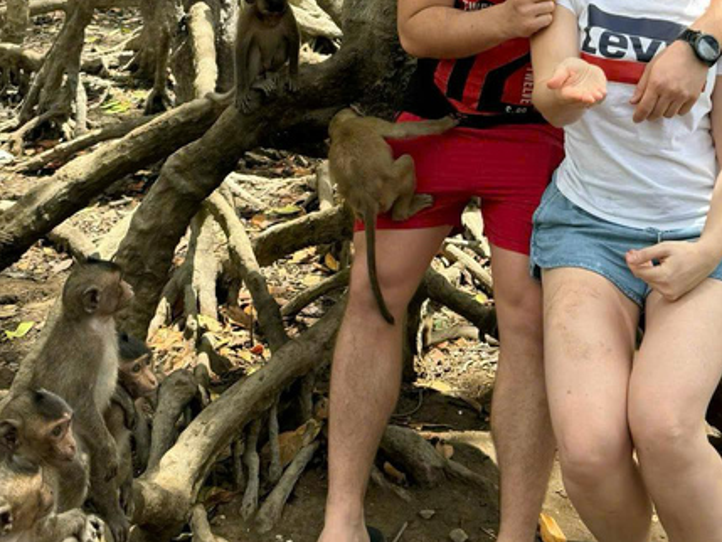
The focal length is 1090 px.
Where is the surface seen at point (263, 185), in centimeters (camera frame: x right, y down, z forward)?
(-56, -50, 643)

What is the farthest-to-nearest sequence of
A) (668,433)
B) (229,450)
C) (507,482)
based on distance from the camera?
(229,450)
(507,482)
(668,433)

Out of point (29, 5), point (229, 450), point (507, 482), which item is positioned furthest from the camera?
point (29, 5)

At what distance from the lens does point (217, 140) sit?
3.86m

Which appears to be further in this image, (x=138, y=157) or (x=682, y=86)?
(x=138, y=157)

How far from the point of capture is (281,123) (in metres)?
3.92

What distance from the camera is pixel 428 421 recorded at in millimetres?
4044

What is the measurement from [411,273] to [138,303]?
1.26 metres

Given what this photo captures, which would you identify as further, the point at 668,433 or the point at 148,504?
the point at 148,504

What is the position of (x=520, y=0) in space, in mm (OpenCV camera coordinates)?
(385, -653, 2593)

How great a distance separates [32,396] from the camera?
2.64m

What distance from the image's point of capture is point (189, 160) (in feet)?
12.8

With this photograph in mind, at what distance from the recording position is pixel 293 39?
457 centimetres

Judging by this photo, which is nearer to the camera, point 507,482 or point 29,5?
point 507,482

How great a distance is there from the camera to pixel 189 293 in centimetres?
465

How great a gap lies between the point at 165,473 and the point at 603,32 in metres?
1.74

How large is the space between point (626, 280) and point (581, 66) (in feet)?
1.76

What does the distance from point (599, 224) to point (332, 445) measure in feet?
3.45

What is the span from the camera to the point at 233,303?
16.4ft

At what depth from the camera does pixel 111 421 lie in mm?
3345

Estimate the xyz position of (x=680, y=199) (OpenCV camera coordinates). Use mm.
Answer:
(791, -177, 2629)

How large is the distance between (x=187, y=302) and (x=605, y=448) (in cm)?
253

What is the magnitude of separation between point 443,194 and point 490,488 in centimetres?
106
